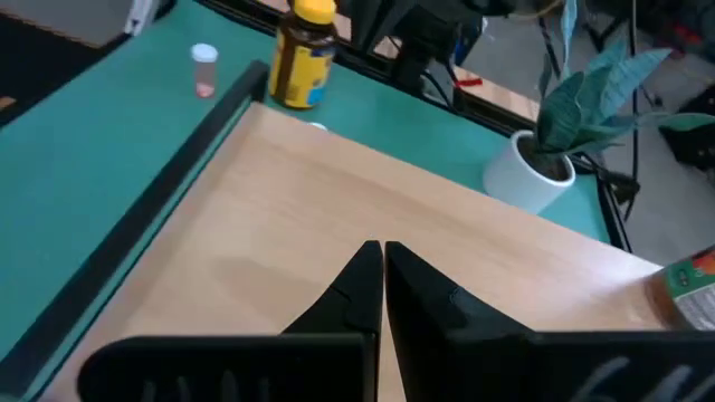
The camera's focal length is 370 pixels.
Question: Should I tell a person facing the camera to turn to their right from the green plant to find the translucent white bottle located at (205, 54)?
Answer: Yes

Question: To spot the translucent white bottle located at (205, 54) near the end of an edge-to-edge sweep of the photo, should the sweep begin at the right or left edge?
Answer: Right

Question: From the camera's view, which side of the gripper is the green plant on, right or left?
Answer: Right

